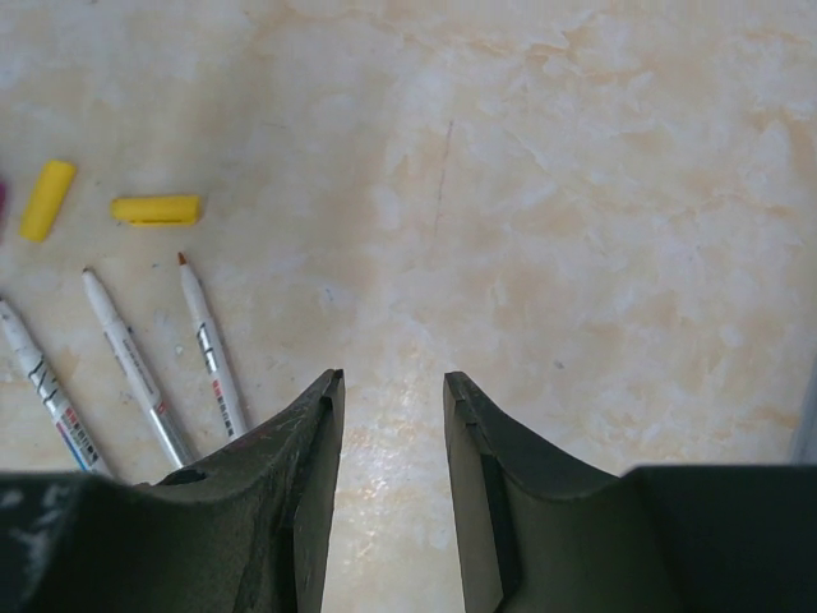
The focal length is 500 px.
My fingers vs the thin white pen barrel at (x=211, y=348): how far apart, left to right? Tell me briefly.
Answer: Around 9.7cm left.
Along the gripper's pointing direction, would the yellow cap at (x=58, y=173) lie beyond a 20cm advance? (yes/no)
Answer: no
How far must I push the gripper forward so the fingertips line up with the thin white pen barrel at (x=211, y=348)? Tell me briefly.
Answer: It's 6.9cm.
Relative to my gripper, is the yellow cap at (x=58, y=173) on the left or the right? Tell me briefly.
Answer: It's left for the yellow cap at (x=58, y=173).
